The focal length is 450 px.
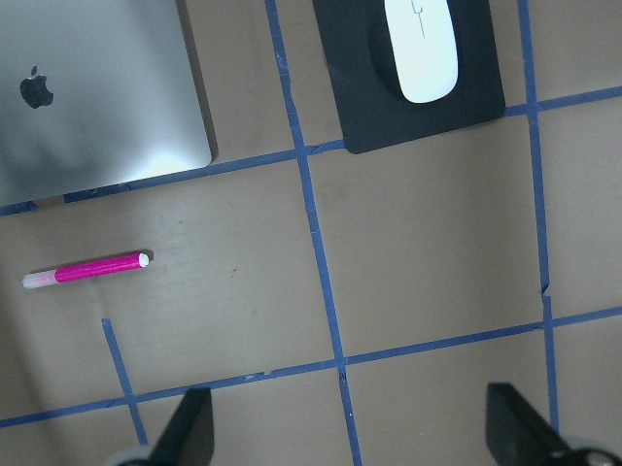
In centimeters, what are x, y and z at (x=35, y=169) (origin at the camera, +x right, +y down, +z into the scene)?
(-28.1, -6.4, 45.6)

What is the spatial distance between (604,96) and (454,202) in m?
0.182

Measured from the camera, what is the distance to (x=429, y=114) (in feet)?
1.498

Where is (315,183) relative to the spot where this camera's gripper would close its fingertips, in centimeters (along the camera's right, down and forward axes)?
(-0.9, -10.9, 31.2)

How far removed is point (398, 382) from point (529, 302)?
173mm

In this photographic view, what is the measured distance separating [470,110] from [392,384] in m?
0.317

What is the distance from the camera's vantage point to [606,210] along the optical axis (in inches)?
19.07

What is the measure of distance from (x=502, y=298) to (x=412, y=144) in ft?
0.664

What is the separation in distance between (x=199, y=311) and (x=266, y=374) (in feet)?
0.351

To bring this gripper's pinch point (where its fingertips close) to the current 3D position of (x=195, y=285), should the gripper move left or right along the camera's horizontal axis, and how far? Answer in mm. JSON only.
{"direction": "left", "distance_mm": 140}

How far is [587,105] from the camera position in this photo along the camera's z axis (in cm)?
45.9

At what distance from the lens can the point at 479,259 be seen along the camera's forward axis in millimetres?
494

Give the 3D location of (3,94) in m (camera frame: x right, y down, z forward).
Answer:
(-0.303, -0.136, 0.439)

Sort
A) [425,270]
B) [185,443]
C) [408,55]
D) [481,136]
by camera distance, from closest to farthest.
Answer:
[185,443]
[408,55]
[481,136]
[425,270]

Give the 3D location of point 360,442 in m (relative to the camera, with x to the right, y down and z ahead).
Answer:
(0.057, 0.252, 0.544)

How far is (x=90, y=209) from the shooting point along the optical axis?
0.473m

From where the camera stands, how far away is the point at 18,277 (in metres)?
0.489

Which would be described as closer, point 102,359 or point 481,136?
point 481,136

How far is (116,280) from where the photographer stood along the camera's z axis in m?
0.492

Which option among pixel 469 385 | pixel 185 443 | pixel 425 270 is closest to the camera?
pixel 185 443

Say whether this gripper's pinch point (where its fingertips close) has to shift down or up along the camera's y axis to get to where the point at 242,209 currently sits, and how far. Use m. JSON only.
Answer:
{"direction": "up", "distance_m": 0.083}

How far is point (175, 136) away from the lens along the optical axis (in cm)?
45.0

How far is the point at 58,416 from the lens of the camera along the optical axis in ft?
1.733

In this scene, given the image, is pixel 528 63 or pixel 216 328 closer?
pixel 528 63

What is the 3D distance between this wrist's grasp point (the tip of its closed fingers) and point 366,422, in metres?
0.417

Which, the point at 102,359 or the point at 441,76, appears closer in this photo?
the point at 441,76

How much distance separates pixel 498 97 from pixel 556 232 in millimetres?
160
